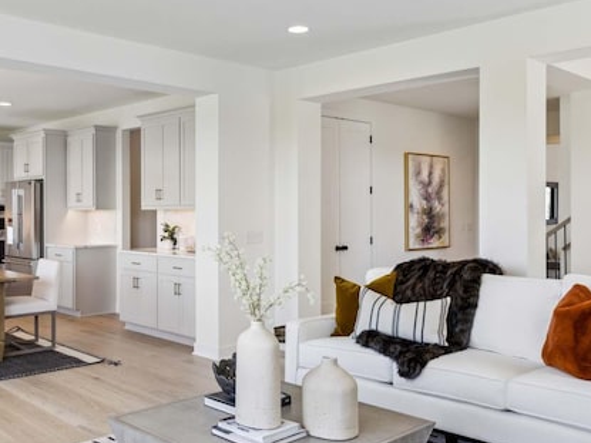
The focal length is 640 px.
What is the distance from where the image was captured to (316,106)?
234 inches

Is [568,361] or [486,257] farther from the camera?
[486,257]

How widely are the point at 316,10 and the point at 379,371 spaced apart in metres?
2.31

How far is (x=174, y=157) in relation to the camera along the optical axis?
652 centimetres

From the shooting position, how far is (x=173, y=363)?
5.34 m

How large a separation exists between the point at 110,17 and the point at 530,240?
3.16 m

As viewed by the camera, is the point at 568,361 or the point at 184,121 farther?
the point at 184,121

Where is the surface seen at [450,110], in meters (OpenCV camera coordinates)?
(1.99, -1.43, 8.51)

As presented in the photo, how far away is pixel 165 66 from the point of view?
5.06 metres

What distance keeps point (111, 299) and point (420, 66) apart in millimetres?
4907

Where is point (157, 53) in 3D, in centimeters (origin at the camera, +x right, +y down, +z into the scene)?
(-109, -132, 499)

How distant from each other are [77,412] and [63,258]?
4032mm

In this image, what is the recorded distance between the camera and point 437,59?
4.82 meters

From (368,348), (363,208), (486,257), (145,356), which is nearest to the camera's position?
(368,348)

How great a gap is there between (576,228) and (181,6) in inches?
162

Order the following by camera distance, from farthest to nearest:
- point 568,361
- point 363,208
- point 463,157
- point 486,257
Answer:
1. point 463,157
2. point 363,208
3. point 486,257
4. point 568,361

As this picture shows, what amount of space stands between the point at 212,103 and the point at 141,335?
2.60 metres

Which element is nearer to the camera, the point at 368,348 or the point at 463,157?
the point at 368,348

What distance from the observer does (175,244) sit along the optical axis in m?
7.23

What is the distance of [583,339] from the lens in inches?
124

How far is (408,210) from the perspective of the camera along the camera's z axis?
8.16 meters

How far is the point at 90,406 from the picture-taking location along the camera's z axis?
409cm

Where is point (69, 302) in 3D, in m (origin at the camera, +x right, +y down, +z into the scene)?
(-2.74, 0.98, 7.58)
